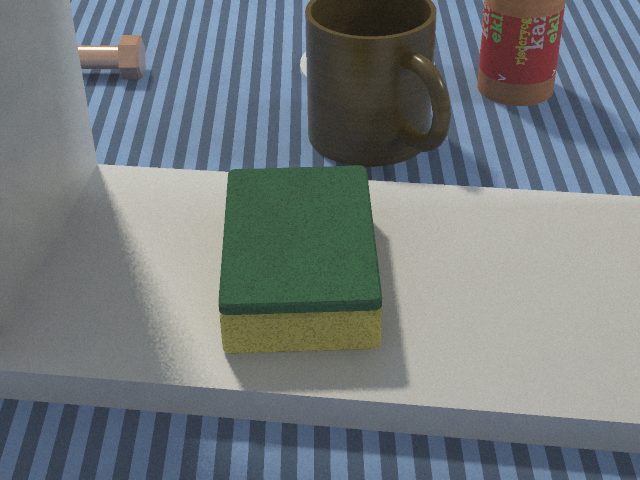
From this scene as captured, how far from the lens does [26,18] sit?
0.466 m

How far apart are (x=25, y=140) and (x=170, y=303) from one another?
99 mm

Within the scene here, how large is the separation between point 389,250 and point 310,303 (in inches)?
3.39

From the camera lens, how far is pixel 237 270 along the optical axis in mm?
450

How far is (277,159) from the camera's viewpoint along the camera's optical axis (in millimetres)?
606

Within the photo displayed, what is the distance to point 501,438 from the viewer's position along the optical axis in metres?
0.428

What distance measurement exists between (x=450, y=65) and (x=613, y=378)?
0.317 meters

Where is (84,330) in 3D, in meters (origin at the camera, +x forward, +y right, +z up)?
(0.463, -0.104, -0.040)

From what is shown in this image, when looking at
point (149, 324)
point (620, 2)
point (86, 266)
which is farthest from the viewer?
point (620, 2)

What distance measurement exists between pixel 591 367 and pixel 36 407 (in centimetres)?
23.7

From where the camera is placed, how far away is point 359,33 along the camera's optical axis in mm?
624

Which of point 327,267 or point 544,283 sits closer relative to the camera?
point 327,267

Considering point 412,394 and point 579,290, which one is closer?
point 412,394

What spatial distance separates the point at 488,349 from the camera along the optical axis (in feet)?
1.473

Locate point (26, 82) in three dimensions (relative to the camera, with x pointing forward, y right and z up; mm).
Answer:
(471, -132, 71)

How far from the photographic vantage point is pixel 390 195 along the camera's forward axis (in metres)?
0.544

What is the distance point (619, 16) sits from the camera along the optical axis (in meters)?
0.754

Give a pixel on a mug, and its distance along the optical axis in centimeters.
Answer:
(374,81), 56.5 centimeters
